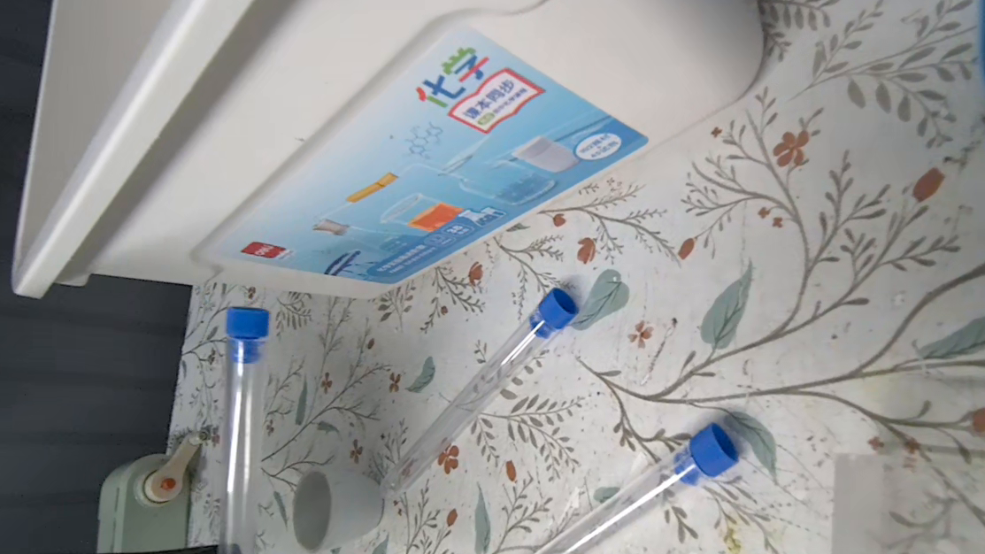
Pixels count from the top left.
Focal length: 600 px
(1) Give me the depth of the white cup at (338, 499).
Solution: It's about 32.2 cm away.
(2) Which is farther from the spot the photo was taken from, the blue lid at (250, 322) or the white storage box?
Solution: Probably the blue lid.
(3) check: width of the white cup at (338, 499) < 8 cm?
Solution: yes
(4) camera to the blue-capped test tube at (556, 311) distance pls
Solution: Roughly 26.5 cm from the viewpoint.
